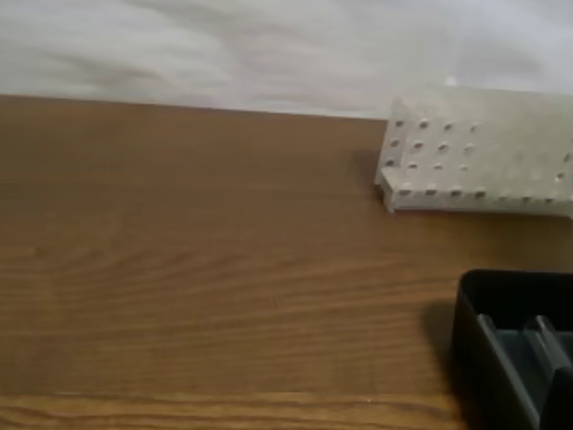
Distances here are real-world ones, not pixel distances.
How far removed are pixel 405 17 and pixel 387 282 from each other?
0.322 meters

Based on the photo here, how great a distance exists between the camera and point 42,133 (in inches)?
20.79

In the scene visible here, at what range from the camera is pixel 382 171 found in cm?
49.0

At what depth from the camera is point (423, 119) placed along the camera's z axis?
46.0 centimetres

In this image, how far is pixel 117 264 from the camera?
15.17 inches

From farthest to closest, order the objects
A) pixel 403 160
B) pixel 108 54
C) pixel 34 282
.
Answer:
pixel 108 54 > pixel 403 160 > pixel 34 282

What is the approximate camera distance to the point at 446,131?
0.468 m

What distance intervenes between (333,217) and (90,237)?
190 mm

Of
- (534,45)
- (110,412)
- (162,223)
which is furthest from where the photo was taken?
(534,45)

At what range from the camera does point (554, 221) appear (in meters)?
0.517

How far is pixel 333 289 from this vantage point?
395mm

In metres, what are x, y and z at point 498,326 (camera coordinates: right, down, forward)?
(0.133, 0.070, 0.373)

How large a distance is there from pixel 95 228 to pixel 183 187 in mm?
90

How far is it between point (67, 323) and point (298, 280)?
151 mm

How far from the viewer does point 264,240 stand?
430mm

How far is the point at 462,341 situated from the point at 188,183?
254mm

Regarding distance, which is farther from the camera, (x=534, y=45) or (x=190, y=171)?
(x=534, y=45)

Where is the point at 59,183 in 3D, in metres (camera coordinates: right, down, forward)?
(-0.184, -0.026, 0.460)

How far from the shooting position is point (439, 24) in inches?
24.02

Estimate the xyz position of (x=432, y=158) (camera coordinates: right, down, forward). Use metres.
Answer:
(0.119, -0.047, 0.480)

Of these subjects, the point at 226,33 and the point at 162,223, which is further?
the point at 226,33

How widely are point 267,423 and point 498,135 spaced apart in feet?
1.000

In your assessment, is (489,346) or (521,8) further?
(521,8)
